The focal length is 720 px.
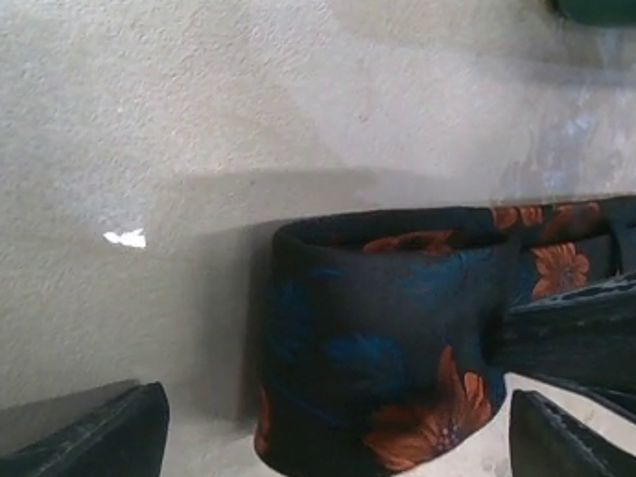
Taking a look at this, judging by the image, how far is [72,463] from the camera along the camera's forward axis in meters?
0.10

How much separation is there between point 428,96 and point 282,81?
0.174 ft

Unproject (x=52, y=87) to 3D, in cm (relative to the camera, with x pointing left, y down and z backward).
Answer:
(4.5, -2.6, -12.7)

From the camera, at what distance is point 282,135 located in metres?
0.17

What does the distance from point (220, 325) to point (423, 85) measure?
8.6 centimetres

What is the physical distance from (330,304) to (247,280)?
29mm

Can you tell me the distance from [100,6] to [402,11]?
82mm

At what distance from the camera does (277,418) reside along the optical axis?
153 mm

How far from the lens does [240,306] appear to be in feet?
0.55

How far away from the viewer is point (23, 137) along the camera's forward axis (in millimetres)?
125

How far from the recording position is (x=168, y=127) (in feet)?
0.47

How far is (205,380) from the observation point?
0.16 metres

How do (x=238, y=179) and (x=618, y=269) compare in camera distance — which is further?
(x=618, y=269)

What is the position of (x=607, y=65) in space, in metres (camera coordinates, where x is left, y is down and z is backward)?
(-0.111, -0.067, -0.272)

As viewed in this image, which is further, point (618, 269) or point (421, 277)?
point (618, 269)

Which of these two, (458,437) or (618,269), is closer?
(458,437)

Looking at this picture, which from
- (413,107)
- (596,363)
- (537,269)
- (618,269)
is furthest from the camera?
(618,269)

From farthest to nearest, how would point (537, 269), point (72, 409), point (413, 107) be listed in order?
point (537, 269) > point (413, 107) > point (72, 409)

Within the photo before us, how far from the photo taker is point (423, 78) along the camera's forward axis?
19.5 centimetres

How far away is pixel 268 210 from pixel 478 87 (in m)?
0.09

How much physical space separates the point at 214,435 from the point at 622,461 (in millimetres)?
99

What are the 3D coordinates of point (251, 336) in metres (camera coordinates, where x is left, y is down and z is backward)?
(0.015, 0.023, -0.170)

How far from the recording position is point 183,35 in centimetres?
14.3
